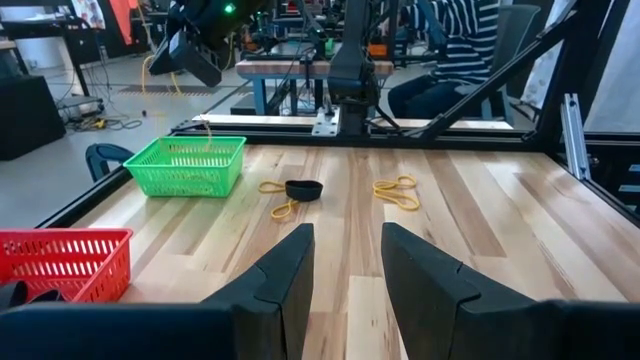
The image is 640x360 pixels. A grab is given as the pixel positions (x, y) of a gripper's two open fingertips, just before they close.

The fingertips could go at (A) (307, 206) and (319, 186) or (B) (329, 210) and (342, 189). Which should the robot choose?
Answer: A

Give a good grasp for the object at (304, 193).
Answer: [[273, 197], [333, 190]]

